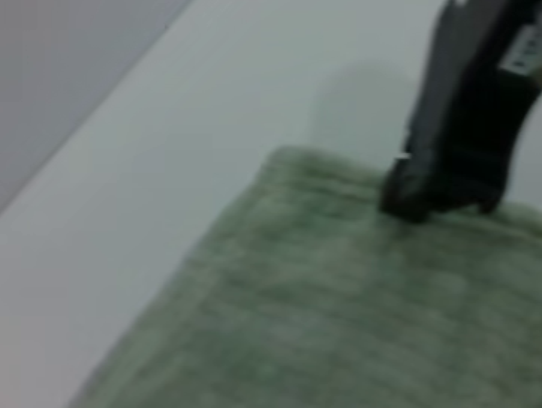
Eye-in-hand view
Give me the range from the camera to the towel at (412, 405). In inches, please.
The towel at (412, 405) sits about 12.6 in away.
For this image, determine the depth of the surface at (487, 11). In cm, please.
27.8 cm.
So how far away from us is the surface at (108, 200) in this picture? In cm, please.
The camera is 45.2 cm from the surface at (108, 200).
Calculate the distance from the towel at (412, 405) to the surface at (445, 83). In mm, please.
Looks like 111 mm.
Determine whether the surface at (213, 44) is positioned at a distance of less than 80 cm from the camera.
Yes.
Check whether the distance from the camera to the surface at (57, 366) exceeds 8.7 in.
Yes.
